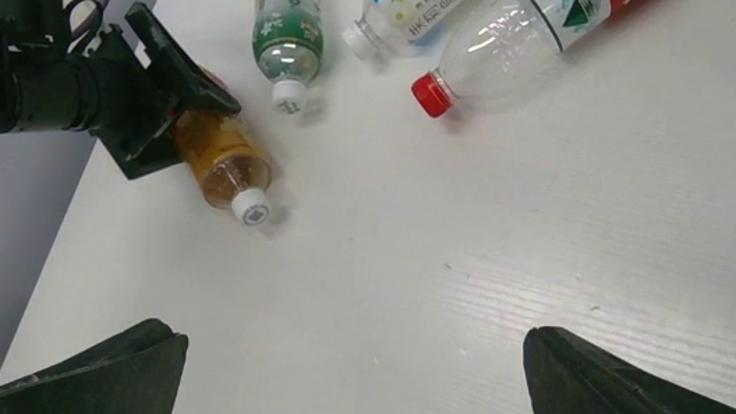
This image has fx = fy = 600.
Hit the yellow bottle near 223,158 from its left side, as seen in the image: would it move toward the picture's middle?
A. no B. yes
Answer: B
Which side edge of the frame is the yellow bottle near 223,158 farthest from: right or left?
A. right B. left
Answer: A
